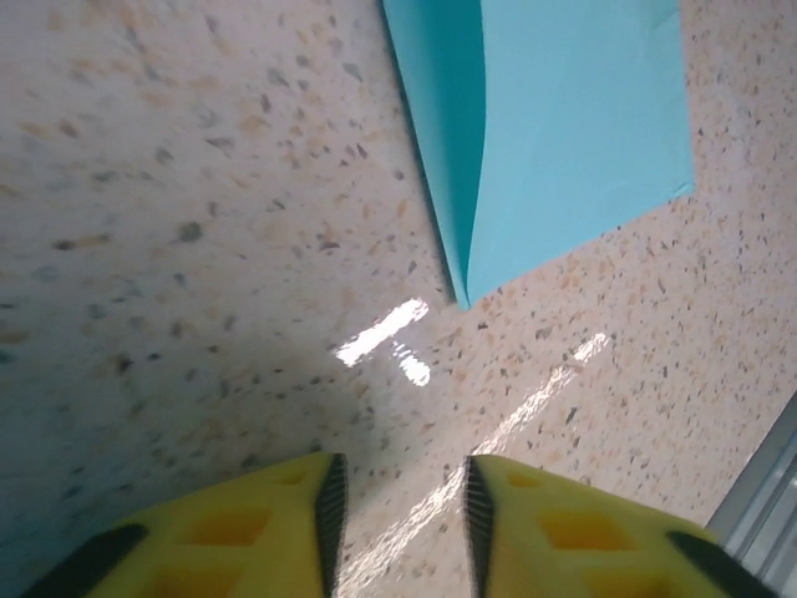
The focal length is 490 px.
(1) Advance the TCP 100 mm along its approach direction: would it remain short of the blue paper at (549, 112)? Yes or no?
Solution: No.
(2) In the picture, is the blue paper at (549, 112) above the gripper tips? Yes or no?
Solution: Yes.
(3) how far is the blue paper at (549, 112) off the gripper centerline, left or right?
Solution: Maybe 35 mm to the right.
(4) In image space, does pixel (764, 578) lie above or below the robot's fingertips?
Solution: In the photo, pixel (764, 578) is below the robot's fingertips.
